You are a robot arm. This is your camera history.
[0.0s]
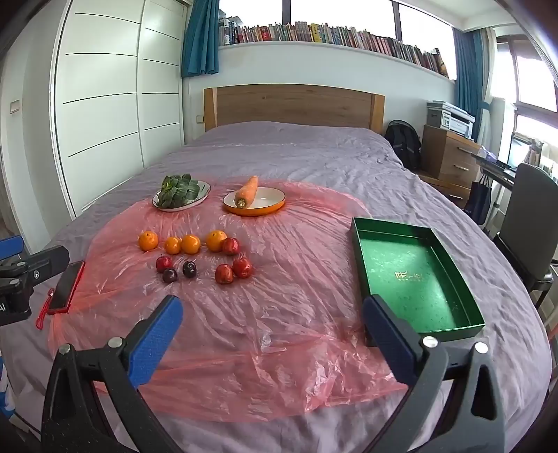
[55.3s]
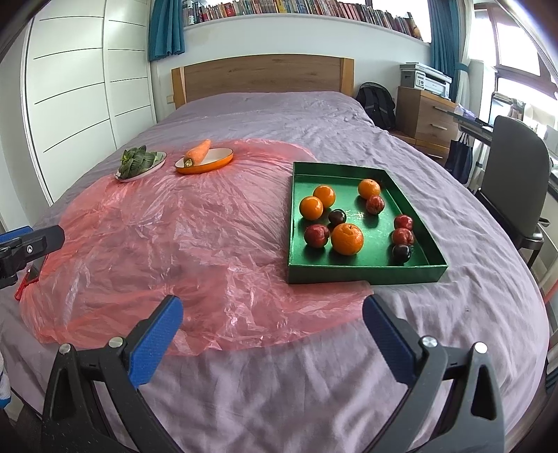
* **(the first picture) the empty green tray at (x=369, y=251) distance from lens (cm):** 41.1
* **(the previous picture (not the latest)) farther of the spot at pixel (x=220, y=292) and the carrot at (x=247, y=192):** carrot at (x=247, y=192)
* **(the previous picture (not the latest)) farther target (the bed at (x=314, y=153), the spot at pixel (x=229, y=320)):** bed at (x=314, y=153)
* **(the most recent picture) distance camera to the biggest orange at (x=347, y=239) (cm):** 26.7
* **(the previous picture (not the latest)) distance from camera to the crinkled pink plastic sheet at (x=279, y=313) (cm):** 28.2
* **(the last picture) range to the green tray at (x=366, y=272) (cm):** 23.1
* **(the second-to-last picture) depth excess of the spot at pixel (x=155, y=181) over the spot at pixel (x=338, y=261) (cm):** 36.3
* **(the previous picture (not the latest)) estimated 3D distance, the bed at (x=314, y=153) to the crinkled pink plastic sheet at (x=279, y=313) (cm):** 99.9
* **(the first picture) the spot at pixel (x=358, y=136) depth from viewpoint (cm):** 132.6
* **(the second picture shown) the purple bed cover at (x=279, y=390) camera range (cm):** 15.2
